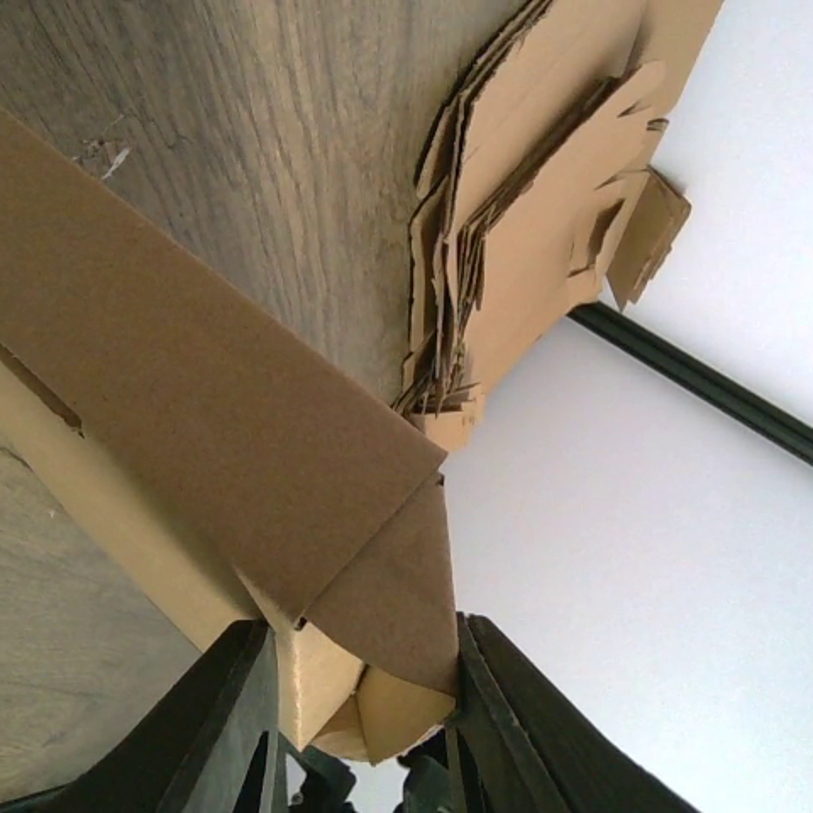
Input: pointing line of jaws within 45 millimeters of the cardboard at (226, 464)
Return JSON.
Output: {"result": true}
